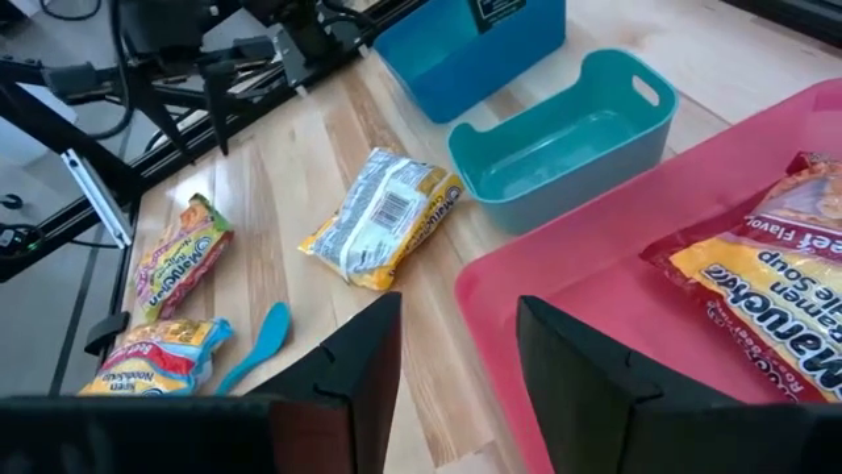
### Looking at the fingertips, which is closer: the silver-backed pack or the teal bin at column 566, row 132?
the silver-backed pack

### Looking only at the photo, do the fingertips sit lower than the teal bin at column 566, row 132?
yes

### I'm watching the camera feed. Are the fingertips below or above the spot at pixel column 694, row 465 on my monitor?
above

